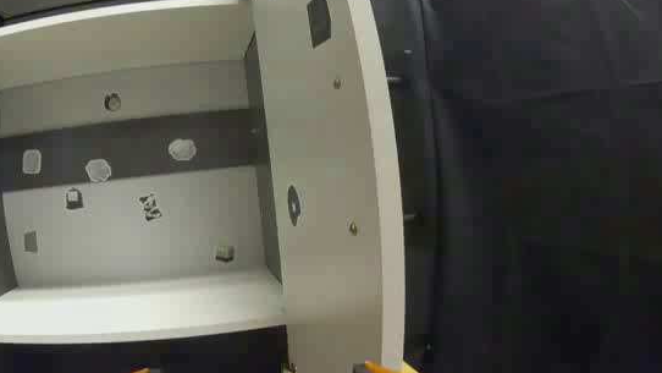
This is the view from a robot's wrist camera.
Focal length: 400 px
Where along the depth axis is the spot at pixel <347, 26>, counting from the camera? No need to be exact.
roughly 21 cm
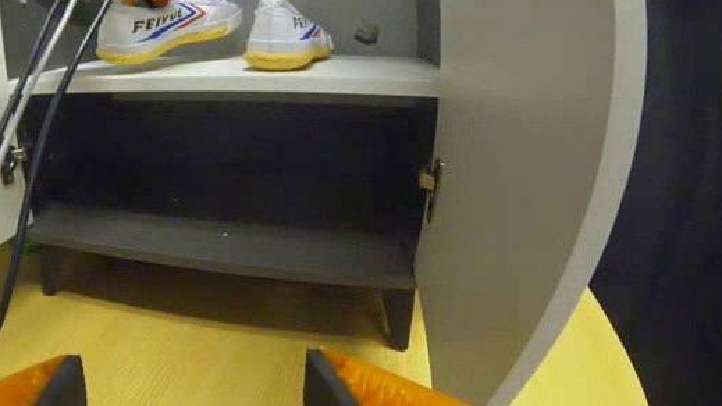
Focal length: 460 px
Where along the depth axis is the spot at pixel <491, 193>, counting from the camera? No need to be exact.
roughly 25 cm
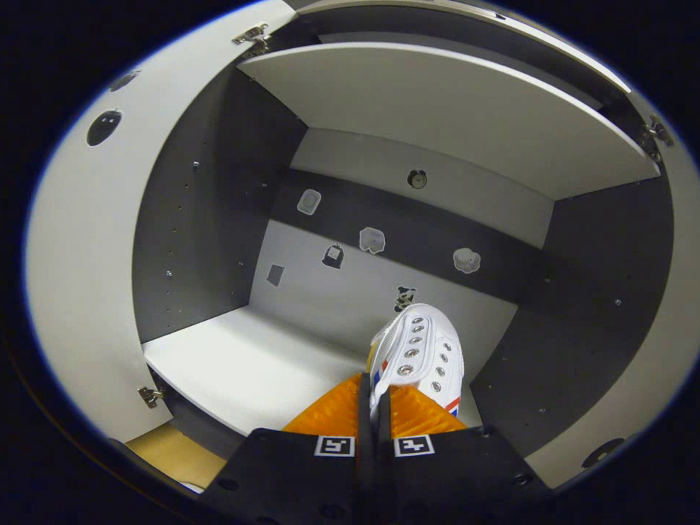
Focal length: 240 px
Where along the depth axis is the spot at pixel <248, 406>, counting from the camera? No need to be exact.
roughly 20 cm
